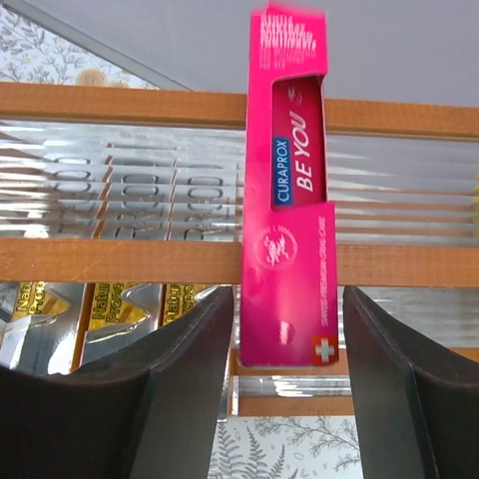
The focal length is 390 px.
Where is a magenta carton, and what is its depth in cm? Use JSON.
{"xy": [288, 273], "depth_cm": 14.2}
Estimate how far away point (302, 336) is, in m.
0.134
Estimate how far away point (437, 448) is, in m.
0.060
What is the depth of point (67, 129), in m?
0.199
